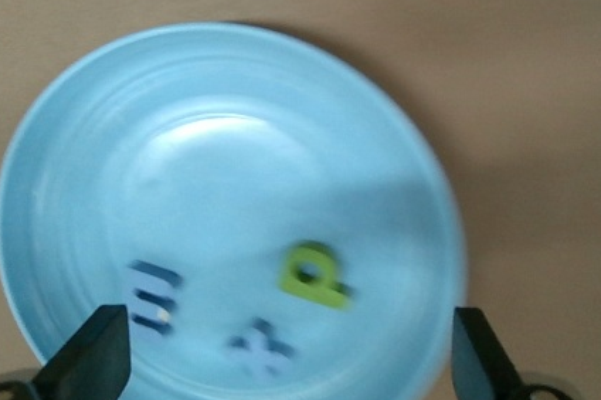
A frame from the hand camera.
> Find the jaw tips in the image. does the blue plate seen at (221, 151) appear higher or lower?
Higher.
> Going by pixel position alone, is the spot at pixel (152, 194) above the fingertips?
Yes.
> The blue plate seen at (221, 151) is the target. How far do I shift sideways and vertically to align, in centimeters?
Left: 3.4cm and up: 4.6cm.
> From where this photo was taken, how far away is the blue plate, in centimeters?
23.7cm.
